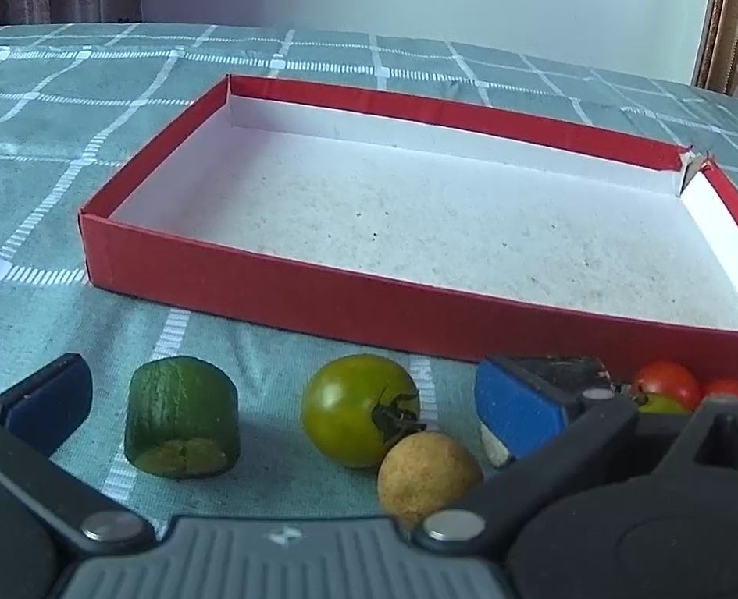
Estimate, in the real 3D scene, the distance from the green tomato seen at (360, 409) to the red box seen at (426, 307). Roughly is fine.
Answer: Looks like 2 inches.
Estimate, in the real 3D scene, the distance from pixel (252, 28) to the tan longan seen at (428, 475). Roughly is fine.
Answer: Looks like 23 inches.
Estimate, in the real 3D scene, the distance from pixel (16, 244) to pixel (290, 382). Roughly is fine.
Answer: Looks like 6 inches.
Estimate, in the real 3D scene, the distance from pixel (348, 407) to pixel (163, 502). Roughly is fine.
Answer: Looks like 2 inches.
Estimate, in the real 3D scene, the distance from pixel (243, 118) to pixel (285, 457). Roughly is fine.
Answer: Looks like 10 inches.
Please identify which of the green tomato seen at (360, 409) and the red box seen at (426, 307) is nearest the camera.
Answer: The green tomato sits closer.
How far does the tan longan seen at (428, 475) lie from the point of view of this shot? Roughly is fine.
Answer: Somewhere near 6 inches.
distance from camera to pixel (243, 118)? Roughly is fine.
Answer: Depth: 14 inches.
